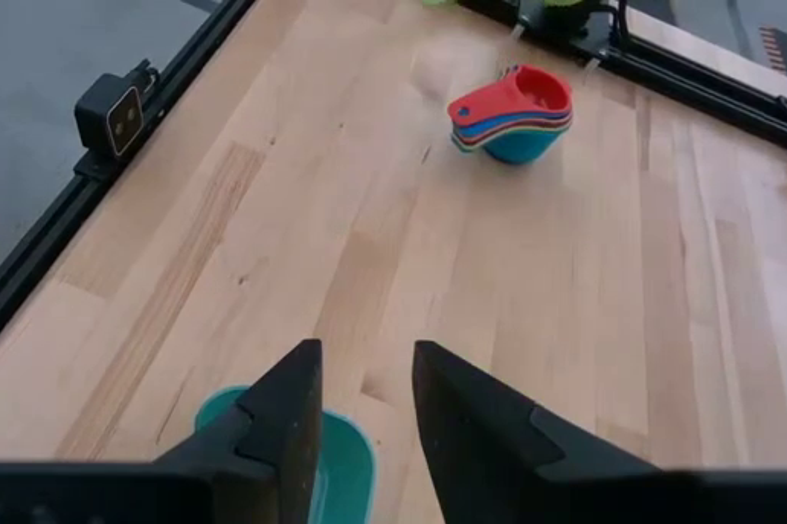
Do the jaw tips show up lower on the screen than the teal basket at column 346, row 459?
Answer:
no
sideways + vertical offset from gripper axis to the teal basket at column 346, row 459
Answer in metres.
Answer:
0.004 right, 0.155 down
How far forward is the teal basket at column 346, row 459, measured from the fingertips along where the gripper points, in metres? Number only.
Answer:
0.143
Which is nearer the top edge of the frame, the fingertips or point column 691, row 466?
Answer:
the fingertips
